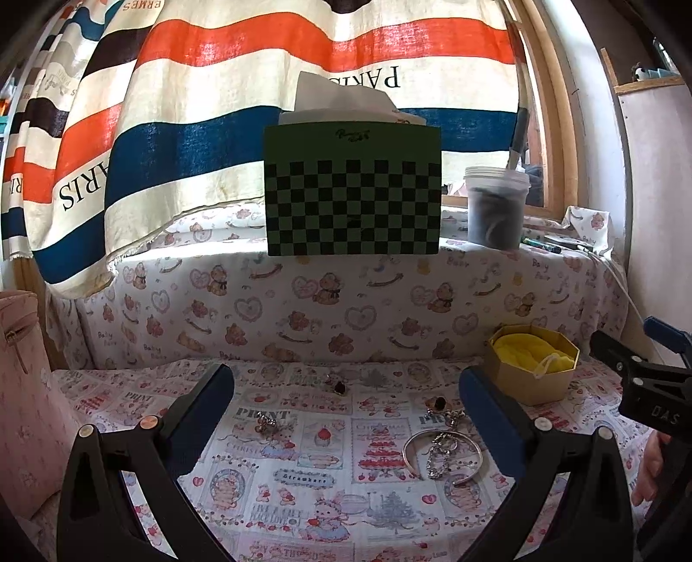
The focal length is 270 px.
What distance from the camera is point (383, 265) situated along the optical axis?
28.1 cm

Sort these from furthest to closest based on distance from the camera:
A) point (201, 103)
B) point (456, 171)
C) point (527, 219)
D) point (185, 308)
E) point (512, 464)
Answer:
point (527, 219), point (456, 171), point (185, 308), point (201, 103), point (512, 464)

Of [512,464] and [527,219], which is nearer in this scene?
[512,464]

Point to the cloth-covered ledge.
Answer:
[346,276]

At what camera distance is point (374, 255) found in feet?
0.910

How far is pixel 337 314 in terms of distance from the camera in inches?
11.79

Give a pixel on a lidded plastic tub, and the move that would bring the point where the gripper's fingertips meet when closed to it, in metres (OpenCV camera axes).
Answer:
[496, 207], offset (0.189, -0.135, 0.149)

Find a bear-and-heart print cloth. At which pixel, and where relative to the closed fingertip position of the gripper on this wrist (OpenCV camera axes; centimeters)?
(346, 302), offset (0.2, -1.9, 16.5)

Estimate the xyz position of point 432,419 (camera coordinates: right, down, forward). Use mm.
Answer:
(83, 123, 218)

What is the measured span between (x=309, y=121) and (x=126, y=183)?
7.10 inches

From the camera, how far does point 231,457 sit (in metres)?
0.169

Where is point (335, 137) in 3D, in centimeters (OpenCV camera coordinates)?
(-0.8, -13.8, 21.6)

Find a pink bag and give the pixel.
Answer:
[20, 388]

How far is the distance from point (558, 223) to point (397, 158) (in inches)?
15.57

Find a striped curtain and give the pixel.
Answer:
(259, 87)

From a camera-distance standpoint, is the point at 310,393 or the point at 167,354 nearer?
the point at 310,393

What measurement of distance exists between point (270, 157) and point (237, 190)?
2.30 inches

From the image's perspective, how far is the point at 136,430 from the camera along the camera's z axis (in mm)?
53

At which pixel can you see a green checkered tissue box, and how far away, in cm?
(352, 203), 23.8 cm

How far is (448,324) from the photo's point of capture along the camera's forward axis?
0.303 meters

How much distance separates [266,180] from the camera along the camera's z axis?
23.0 cm

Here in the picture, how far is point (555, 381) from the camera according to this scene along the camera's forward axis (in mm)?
195

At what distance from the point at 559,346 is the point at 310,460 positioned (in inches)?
12.69
